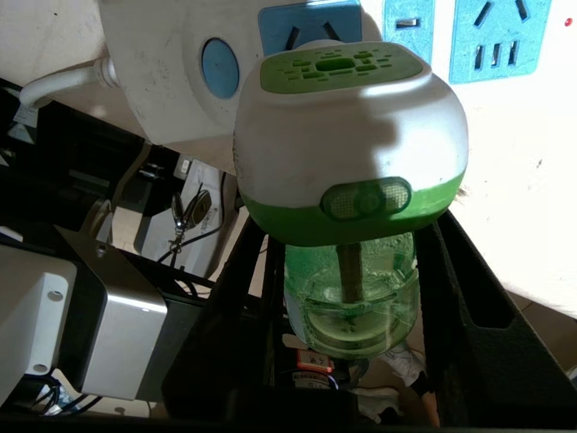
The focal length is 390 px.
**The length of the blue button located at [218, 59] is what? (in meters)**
Best guess, 0.024 m.

